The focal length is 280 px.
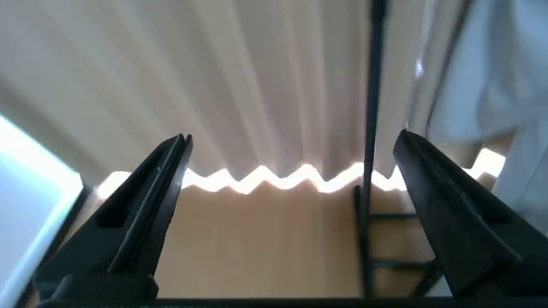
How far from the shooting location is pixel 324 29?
56.8 cm

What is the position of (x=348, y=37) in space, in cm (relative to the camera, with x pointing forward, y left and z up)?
(58.0, -16.0, 24.4)

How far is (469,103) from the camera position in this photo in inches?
21.56

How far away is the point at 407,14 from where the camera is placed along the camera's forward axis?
0.510m

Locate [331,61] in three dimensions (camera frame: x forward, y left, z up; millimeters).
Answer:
(628, -134, 209)

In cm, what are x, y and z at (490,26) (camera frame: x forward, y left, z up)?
(43.6, -34.5, 20.2)

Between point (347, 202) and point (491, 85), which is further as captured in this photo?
point (347, 202)

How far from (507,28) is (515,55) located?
42 millimetres

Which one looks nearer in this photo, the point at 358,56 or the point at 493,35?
the point at 493,35

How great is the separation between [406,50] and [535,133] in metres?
0.267

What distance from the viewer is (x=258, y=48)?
61.6 centimetres

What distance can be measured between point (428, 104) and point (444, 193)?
24.68 inches

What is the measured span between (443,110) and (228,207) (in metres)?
0.774

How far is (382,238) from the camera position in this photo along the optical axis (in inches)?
33.25

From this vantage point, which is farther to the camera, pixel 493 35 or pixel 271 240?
pixel 271 240

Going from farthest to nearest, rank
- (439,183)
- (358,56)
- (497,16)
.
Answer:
(358,56) → (497,16) → (439,183)

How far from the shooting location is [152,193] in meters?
0.099

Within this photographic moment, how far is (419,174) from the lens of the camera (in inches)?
4.68

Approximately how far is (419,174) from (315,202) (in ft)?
2.927

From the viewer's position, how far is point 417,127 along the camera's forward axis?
722 mm

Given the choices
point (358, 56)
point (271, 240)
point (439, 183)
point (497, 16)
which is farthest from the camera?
point (271, 240)

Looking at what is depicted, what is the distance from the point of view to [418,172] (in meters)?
0.119

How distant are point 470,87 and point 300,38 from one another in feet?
1.125
